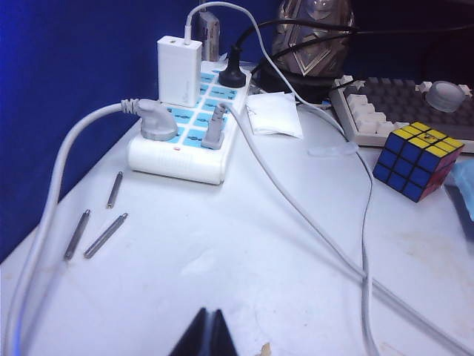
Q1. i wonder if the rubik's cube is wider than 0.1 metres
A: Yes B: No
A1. B

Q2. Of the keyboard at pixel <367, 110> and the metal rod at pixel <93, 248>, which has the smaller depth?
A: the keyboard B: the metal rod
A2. B

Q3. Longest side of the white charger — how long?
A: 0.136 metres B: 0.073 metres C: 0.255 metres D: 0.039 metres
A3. B

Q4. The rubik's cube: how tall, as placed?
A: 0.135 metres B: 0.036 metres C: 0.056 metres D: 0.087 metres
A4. C

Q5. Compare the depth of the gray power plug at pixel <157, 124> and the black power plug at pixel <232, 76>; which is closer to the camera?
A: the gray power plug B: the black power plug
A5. A

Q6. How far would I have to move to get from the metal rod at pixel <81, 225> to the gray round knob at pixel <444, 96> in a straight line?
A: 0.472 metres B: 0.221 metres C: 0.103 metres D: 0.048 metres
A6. A

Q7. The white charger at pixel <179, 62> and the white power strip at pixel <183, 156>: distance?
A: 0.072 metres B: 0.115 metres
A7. B

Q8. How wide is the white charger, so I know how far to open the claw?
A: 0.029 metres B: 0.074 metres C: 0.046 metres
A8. C

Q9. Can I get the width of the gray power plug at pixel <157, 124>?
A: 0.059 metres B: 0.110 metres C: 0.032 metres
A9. C

